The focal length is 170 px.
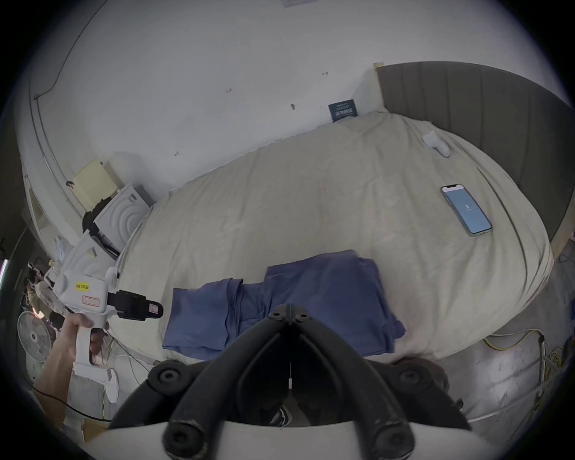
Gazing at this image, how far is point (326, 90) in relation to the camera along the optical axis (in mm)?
864

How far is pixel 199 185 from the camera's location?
3.180 feet

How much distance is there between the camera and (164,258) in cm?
54.4

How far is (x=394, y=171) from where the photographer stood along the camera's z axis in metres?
0.392

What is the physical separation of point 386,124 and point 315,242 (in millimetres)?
684

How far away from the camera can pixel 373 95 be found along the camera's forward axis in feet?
2.761

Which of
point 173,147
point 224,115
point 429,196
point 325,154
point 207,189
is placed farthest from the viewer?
point 173,147

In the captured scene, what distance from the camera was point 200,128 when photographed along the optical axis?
1.028 meters

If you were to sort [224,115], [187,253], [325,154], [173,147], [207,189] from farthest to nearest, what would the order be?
[173,147] > [224,115] > [207,189] > [325,154] > [187,253]

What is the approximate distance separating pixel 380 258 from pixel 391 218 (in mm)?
94

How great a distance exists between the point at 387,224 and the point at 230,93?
1192 millimetres

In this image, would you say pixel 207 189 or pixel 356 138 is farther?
pixel 207 189

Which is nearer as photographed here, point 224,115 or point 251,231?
point 251,231

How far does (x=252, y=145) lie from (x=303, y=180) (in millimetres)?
825

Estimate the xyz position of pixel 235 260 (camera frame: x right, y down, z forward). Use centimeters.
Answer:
(-12.3, 7.2, 39.5)

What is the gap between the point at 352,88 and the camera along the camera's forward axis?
83.2 cm

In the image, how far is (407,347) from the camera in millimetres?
164

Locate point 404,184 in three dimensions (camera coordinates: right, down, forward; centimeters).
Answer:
(28.0, -10.9, 34.9)

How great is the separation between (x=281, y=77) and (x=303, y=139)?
489 millimetres

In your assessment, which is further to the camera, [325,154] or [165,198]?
[165,198]

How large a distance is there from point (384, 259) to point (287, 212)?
25.8 cm

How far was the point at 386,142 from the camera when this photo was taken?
49.8cm

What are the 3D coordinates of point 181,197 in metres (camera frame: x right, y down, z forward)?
(-0.685, -0.212, 0.985)
